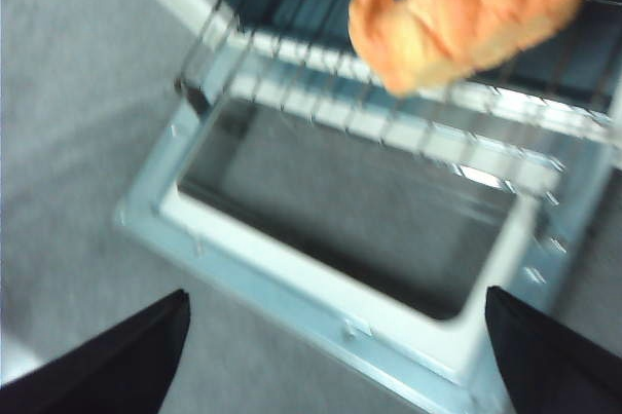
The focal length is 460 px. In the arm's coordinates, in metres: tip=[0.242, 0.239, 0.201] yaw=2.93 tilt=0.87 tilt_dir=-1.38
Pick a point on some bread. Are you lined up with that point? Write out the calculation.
Bread: at (468, 8)
Going straight down, the gripper lands at: (447, 347)
Gap right in the picture ≈ 0.039 m
Gap up in the picture ≈ 0.128 m
Picture right, in the arm's axes = (cos(yaw), sin(yaw)) = (cos(2.93), sin(2.93)) = (-0.978, 0.210)
Picture up, in the arm's axes = (-sin(yaw), cos(yaw)) = (-0.210, -0.978)
Move = gap right × picture right + gap up × picture up = 0.039 × (-0.978, 0.210) + 0.128 × (-0.210, -0.978) = (-0.065, -0.117) m
Target = tip + move = (0.242, 0.239) + (-0.065, -0.117) = (0.177, 0.122) m
Length of the move = √((-0.065)² + (-0.117)²) = 0.134 m
Lined up (within 0.02 m)? 0.134 ≥ 0.02, so no
